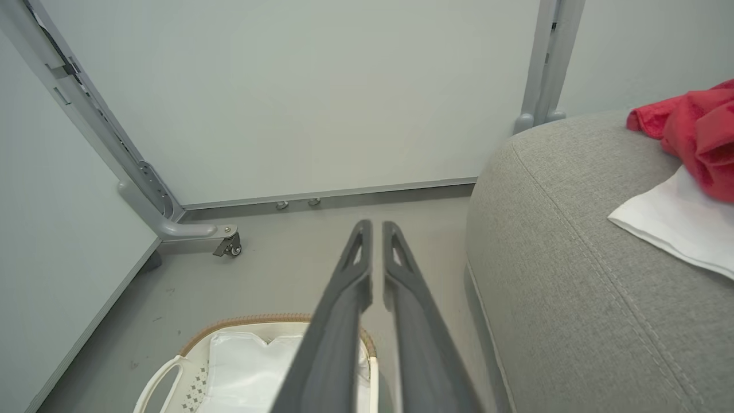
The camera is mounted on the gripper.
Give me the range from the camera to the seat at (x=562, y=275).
236 mm

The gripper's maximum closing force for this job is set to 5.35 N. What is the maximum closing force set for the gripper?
The maximum closing force is set to 5.35 N.

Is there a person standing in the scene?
No, nobody is visible in the scene.

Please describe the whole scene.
A gripper points down toward a grey floor, with a pale basket below it holding something white. On the right, red and white cloths lie on a grey upholstered piece of furniture. Pale panels in grey frames, at least one with a caster, enclose the left and back of the space.

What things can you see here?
I can see a light-coloured basket, a grey upholstered piece of furniture, red and white cloths, pale panels on wheeled frames, a grey floor and the gripper's fingers.

